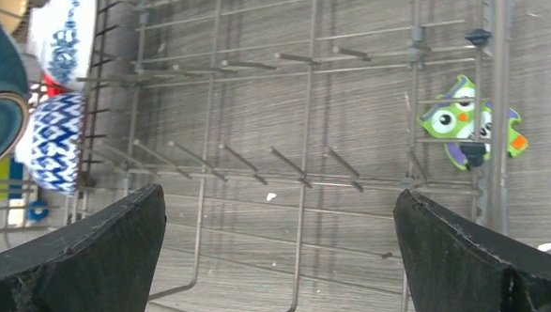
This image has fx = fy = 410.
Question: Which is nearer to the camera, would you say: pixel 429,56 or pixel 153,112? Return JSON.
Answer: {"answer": "pixel 429,56"}

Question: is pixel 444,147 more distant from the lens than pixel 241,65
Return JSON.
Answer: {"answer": false}

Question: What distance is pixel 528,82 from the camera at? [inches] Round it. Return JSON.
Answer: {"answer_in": 11}

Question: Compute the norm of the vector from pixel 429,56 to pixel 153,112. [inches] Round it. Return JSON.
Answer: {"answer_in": 13}

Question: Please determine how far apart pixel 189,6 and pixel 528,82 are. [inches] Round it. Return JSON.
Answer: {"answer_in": 14}

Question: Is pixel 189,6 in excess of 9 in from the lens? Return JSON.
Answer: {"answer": true}

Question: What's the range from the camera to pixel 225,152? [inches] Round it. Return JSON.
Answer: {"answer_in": 17}

